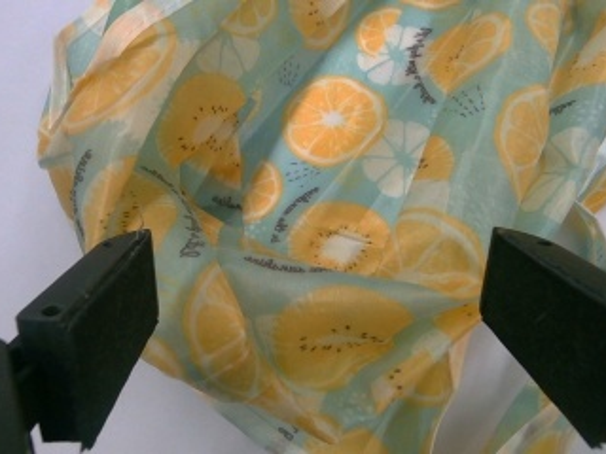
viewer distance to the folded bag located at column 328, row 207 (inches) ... 7.8
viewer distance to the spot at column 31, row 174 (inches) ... 8.4
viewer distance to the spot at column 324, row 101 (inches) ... 8.5
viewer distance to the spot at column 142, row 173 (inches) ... 5.5
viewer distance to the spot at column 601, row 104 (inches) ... 6.4
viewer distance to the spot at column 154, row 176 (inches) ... 5.7
